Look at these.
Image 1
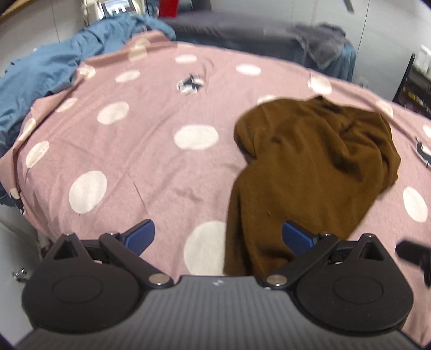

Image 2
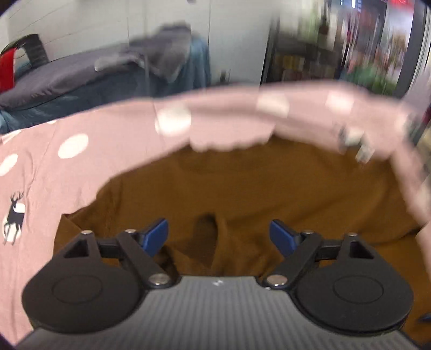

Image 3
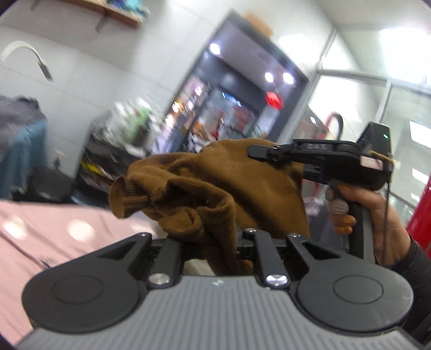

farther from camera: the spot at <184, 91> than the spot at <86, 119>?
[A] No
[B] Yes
[B] Yes
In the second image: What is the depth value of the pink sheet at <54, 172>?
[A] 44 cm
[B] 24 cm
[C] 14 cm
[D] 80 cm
[B] 24 cm
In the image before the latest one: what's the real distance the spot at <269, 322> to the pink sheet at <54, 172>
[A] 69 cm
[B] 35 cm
[B] 35 cm
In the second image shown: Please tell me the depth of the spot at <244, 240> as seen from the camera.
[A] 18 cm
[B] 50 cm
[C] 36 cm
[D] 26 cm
[A] 18 cm
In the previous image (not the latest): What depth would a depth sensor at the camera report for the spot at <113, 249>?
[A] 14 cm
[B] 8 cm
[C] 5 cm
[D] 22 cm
[B] 8 cm
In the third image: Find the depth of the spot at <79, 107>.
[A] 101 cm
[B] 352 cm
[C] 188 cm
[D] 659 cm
[A] 101 cm
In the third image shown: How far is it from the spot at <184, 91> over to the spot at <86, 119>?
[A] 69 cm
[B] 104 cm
[A] 69 cm
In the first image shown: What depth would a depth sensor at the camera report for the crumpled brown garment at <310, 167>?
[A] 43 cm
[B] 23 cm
[B] 23 cm
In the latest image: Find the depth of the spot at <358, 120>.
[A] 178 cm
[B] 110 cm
[A] 178 cm
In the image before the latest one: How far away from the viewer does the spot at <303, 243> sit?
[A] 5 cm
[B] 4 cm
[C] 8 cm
[C] 8 cm
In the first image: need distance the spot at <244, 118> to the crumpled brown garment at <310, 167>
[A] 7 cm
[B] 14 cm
[B] 14 cm
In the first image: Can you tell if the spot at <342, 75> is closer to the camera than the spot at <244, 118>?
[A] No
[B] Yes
[A] No
